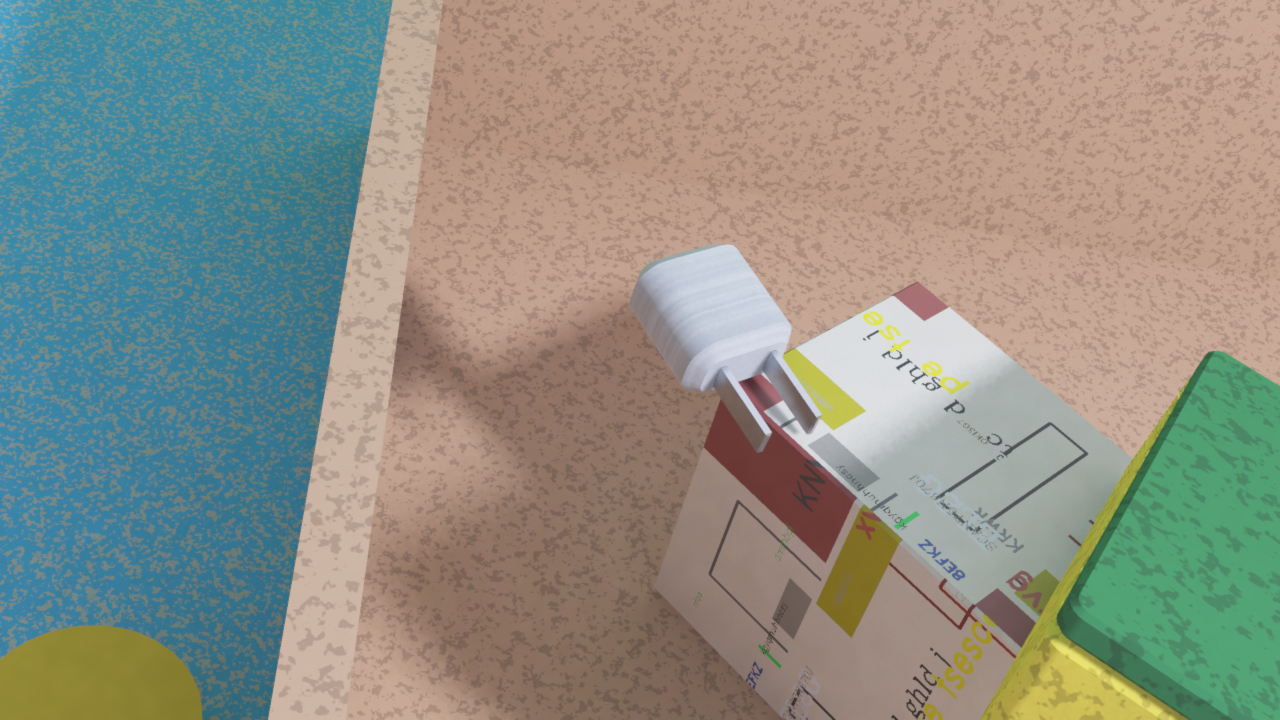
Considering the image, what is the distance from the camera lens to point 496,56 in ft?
1.614

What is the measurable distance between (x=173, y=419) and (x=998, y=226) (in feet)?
0.861

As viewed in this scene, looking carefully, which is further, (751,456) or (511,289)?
(511,289)

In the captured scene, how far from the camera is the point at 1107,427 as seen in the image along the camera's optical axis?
19.17 inches

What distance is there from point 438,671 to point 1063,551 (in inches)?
5.47

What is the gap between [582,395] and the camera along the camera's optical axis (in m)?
0.452

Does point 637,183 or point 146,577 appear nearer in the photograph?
point 146,577

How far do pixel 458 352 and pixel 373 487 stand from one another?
191 mm

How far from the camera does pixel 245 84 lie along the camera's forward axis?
51.8cm

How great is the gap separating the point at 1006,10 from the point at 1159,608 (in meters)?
0.258

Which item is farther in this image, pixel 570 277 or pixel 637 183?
pixel 637 183

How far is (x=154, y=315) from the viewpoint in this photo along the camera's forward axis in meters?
0.444

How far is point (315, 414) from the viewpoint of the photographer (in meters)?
0.432

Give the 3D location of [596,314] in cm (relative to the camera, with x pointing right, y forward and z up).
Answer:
(-1.2, 47.5, 1.3)

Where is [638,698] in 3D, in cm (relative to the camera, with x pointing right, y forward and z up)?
(0.0, 38.8, -7.7)

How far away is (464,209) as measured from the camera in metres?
0.495

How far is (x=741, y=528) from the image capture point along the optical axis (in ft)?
1.235

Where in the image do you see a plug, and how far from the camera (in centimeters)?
[720, 332], 34.8 centimeters
